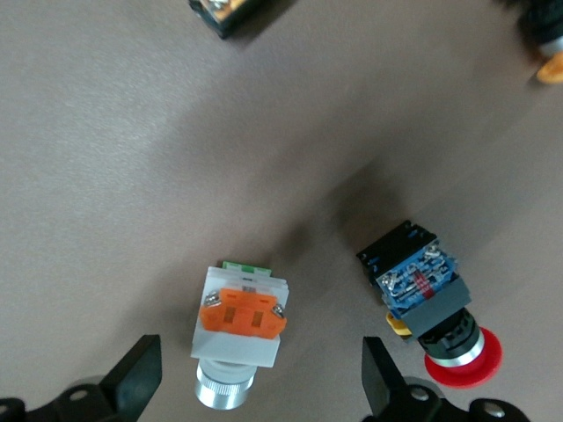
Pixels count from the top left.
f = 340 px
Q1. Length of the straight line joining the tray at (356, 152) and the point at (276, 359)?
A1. no tray in view

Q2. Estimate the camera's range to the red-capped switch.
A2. about 15.5 cm

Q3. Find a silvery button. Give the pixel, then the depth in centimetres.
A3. (239, 330), 14.8 cm

